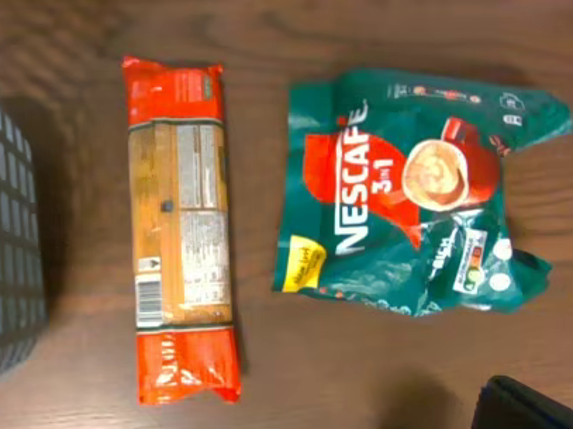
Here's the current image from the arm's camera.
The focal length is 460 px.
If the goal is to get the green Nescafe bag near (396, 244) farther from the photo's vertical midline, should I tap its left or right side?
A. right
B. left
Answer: B. left
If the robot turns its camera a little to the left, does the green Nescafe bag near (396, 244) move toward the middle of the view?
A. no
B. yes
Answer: A. no
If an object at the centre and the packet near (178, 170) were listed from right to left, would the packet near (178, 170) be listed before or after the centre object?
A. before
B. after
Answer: B. after
